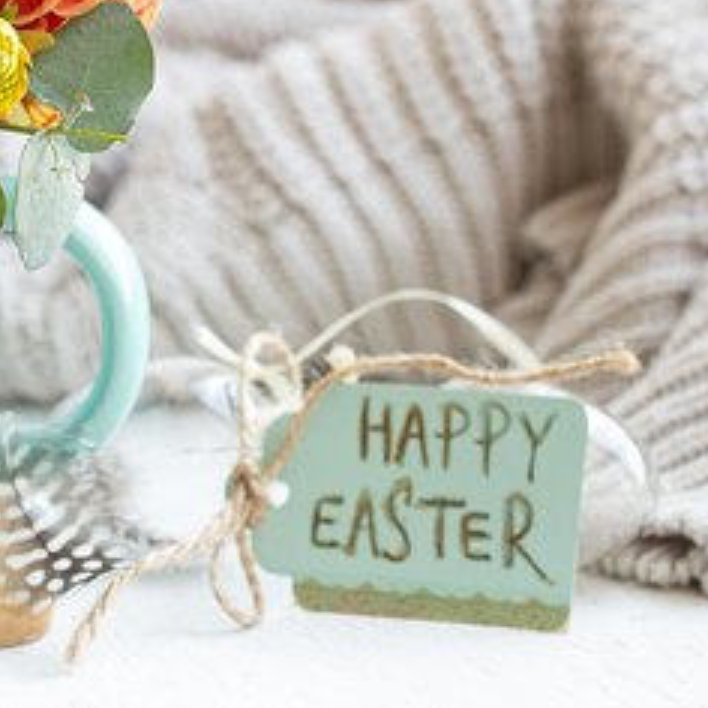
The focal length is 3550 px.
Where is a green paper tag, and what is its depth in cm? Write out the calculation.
Position in the image: (430, 505)
Edge pixels: (271, 508), (580, 505)
Size in the image = √((580 - 271)² + (508 - 505)²) = 309 px
True size ≈ 6.1 cm
Distance from the camera = focal length × true size / size in the image = 3550 × 6.1 / 309 = 70.1 cm
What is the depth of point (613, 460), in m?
0.718
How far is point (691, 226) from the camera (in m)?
0.787
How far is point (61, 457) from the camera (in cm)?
72.0
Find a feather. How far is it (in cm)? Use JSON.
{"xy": [43, 517], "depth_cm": 71.1}
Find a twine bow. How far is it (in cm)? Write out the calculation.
Position in the image: (283, 391)
Edge pixels: (67, 655), (493, 319)
Size in the image = √((493 - 67)² + (655 - 319)²) = 543 px
True size ≈ 10.9 cm
Distance from the camera = focal length × true size / size in the image = 3550 × 10.9 / 543 = 71.3 cm
